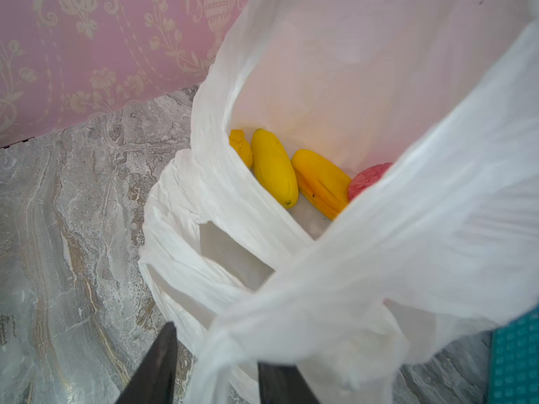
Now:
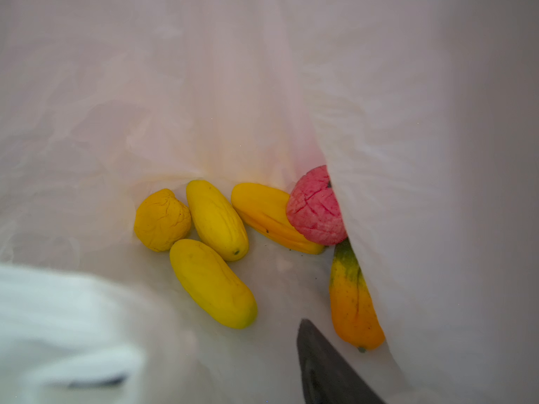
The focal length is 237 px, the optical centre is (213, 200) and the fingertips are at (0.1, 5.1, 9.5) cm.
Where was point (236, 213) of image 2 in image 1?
[294, 171]
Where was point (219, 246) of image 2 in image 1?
[277, 192]
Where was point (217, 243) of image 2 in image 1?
[275, 190]
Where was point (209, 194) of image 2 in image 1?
[277, 148]
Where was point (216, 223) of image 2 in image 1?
[280, 174]
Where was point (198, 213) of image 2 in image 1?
[265, 160]
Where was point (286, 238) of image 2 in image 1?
[329, 206]
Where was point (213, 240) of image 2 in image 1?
[272, 186]
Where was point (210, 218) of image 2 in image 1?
[276, 168]
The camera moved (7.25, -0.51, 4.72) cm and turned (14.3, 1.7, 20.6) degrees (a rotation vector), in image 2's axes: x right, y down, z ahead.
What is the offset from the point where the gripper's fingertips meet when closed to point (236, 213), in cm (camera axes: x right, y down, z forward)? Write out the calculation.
Match in image 1: (294, 171)
Lens distortion: small
Without the rotation = (294, 171) rotated by (-14.3, -1.7, -20.6) degrees = (281, 204)
Shift in x = 281 − 236 = 45 px
Pixels from centre = 281 − 213 = 68 px
Depth = (focal length × move right − pixels from centre × move ahead) ÷ shift = (237 × 7.25 − 68 × 4.72) ÷ 45 = (1718.25 − 320.96) ÷ 45 = 1397.29 ÷ 45 = 31.1 cm
Right of the camera ≈ 3.1 cm
Down from the camera ≈ 1.5 cm
From the fingertips = (right, down, depth) − fingertips = (3.1, 1.5, 31.1) − (0.1, 5.1, 9.5) = (3.0, -3.6, 21.6) cm
Would the fingertips close on that exact spot? no
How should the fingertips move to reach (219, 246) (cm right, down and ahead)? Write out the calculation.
Match in image 1: (277, 192)
Lens distortion: small
Without the rotation = (277, 192) rotated by (-14.3, -1.7, -20.6) degrees = (274, 229)
Shift in x = 274 − 219 = 55 px
Pixels from centre = 274 − 213 = 61 px
Depth = (focal length × move right − pixels from centre × move ahead) ÷ shift = (237 × 7.25 − 61 × 4.72) ÷ 55 = (1718.25 − 287.92) ÷ 55 = 1430.33 ÷ 55 = 26.0 cm
Right of the camera ≈ 0.7 cm
Down from the camera ≈ 4.7 cm
From the fingertips = (right, down, depth) − fingertips = (0.7, 4.7, 26.0) − (0.1, 5.1, 9.5) = (0.6, -0.4, 16.5) cm
Would the fingertips close on that exact spot? no
